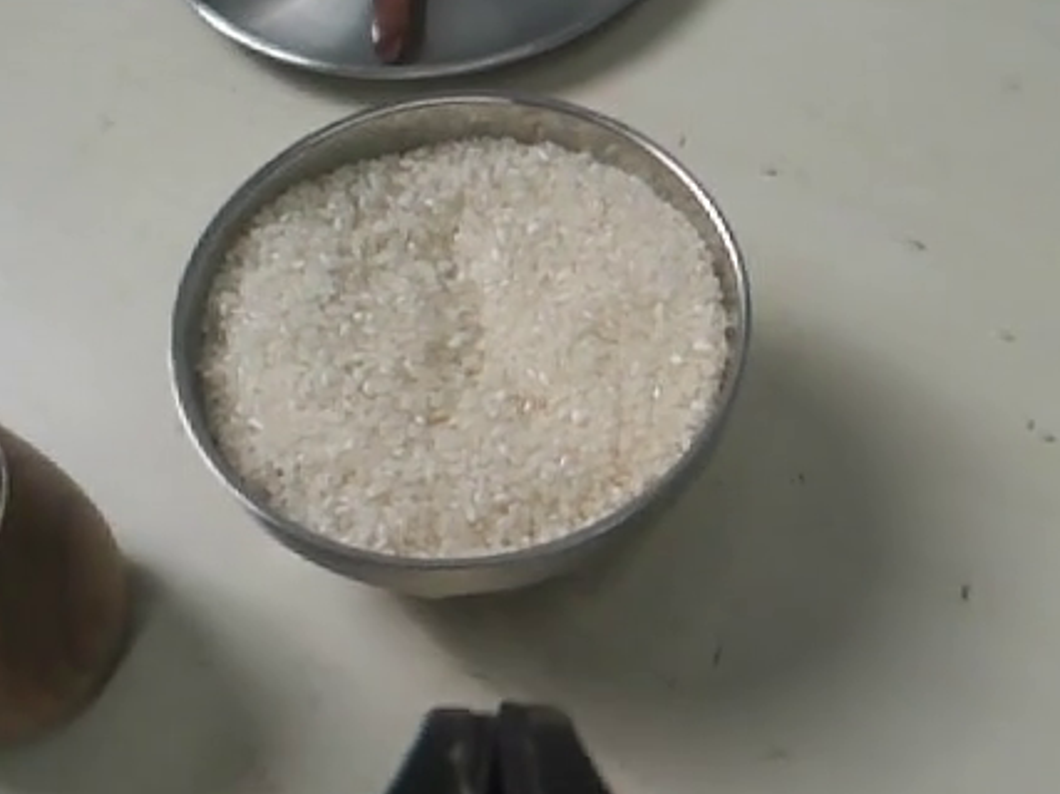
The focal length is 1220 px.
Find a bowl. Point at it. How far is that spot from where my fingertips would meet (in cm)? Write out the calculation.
Where the fingertips would meet: pixel (499, 792), depth ≈ 12.0 cm
Bowl: pixel (485, 115), depth ≈ 32.6 cm
Ahead = object depth - fingertip depth = 32.6 - 12.0 = 20.6 cm
Right of the fingertips ≈ -0.5 cm
Down from the fingertips ≈ -12.6 cm
Distance = √(ahead² + right² + down²) = √(20.6² + (-0.5)² + (-12.6)²) = 24.2 cm
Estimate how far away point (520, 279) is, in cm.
31.2
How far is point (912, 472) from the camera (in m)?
0.331
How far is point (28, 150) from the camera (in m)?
0.414
